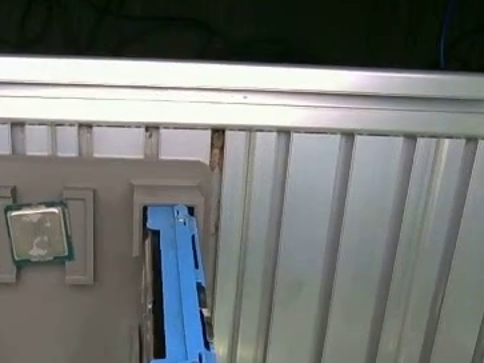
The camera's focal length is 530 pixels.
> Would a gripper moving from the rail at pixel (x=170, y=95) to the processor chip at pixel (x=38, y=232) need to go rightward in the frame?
No
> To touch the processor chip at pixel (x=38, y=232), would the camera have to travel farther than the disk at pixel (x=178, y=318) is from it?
Yes
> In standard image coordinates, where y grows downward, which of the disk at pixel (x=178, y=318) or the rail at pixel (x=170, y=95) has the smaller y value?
The rail
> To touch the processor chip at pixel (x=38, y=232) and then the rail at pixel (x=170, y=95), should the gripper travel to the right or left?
Right
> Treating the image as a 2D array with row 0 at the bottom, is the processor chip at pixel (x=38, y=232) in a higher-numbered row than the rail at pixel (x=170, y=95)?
No
